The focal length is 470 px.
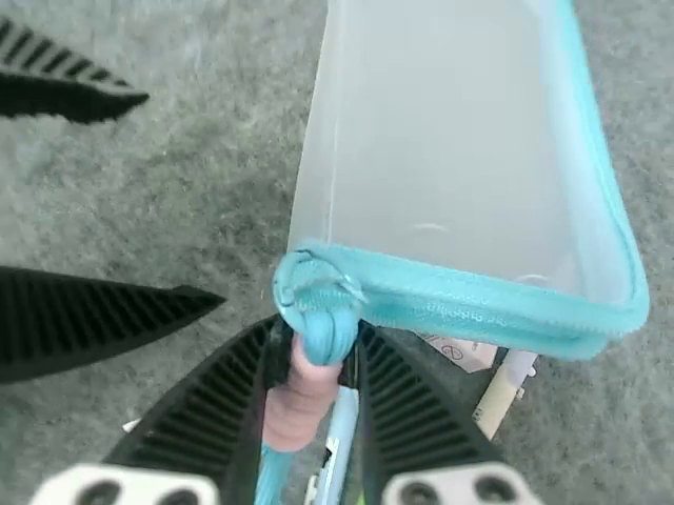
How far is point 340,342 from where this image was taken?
0.418 feet

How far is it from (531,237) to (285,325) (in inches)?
5.41

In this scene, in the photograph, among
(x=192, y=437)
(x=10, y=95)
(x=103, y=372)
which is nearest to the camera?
(x=192, y=437)

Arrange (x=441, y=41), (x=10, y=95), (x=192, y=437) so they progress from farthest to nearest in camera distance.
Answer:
(x=441, y=41) > (x=10, y=95) > (x=192, y=437)

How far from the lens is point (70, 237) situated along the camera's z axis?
21.0cm

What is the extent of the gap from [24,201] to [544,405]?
0.842 feet

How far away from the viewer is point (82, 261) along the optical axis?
0.687 ft

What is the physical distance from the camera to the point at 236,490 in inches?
3.20

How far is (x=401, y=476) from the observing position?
79 mm

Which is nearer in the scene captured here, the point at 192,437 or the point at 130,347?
the point at 192,437

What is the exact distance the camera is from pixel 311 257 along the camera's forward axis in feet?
0.463

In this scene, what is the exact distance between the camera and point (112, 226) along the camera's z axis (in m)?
0.213

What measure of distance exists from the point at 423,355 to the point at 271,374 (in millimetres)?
121

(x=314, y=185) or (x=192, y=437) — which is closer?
(x=192, y=437)

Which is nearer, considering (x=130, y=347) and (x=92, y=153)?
(x=130, y=347)

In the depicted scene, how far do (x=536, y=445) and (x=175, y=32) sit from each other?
0.262 metres

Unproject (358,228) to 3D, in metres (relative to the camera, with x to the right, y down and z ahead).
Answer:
(0.005, -0.011, 0.208)

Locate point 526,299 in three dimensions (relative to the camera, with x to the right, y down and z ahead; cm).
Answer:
(5.9, 1.5, 15.6)

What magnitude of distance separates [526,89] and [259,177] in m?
0.140

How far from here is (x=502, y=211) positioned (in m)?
0.222

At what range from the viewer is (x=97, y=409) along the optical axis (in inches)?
7.93

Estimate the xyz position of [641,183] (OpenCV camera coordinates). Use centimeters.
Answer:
(15.9, -3.7, 25.6)

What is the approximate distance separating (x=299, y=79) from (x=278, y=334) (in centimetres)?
15.4
